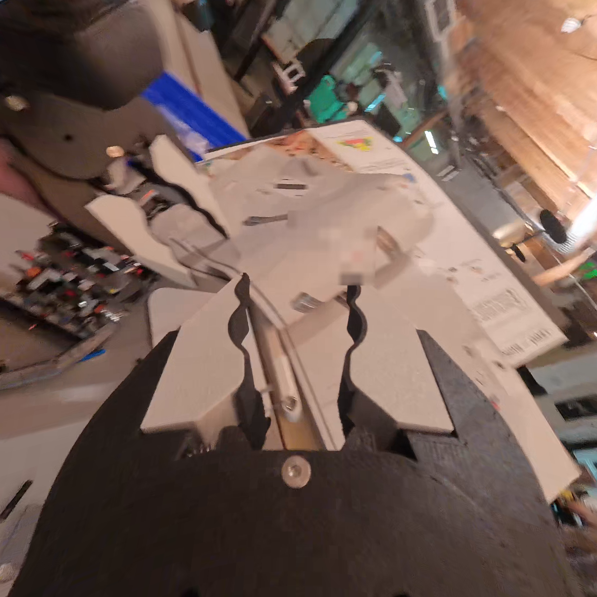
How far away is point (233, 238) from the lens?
259 mm

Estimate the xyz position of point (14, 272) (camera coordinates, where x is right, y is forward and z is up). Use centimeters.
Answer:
(-29.3, 25.9, 2.7)

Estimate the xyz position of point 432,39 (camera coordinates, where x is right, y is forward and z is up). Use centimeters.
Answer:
(231.3, 433.8, 448.3)

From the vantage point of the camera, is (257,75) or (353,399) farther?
(257,75)

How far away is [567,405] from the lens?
4.97 meters

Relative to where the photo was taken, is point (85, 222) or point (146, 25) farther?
point (85, 222)

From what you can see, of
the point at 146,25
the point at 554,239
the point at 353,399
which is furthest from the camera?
the point at 554,239

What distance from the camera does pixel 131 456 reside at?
0.06 m

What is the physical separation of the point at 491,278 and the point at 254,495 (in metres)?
0.35

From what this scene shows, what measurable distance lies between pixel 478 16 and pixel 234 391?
22.199 feet

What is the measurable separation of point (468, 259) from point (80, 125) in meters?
0.38

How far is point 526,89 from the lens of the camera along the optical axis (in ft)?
13.70

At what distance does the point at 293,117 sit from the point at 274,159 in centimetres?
240.1

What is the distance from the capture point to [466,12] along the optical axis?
13.685ft

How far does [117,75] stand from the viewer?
91 mm

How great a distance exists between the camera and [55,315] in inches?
10.17

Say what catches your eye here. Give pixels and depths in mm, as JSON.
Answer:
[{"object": "booklet", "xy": [460, 252], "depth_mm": 310}, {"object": "printed poster", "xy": [484, 307], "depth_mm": 283}, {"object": "model", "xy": [71, 284], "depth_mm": 269}]

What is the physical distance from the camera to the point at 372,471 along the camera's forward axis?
49mm
